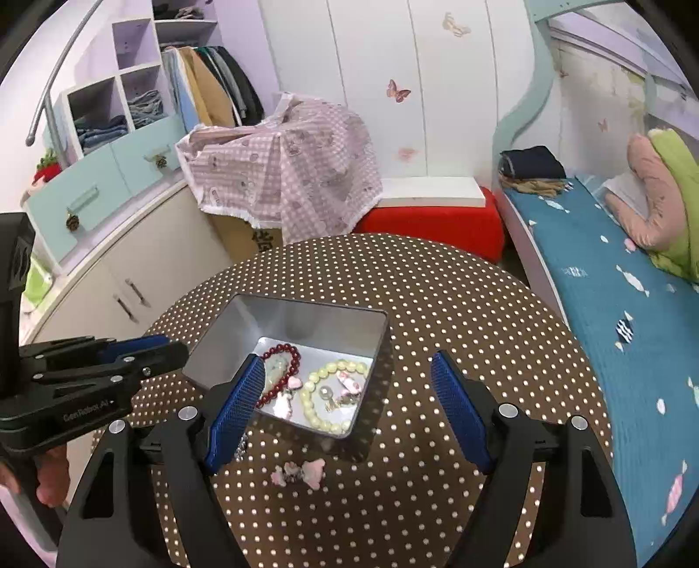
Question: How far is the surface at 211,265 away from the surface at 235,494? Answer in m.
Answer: About 1.045 metres.

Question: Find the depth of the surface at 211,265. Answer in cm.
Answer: About 105.0 centimetres.

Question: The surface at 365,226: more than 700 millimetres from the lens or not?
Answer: Yep.

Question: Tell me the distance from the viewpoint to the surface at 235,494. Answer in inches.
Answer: About 6.3 inches.

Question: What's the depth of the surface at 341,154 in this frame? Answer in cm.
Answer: About 101.8 centimetres.

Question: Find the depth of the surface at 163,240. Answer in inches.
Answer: About 31.6 inches.

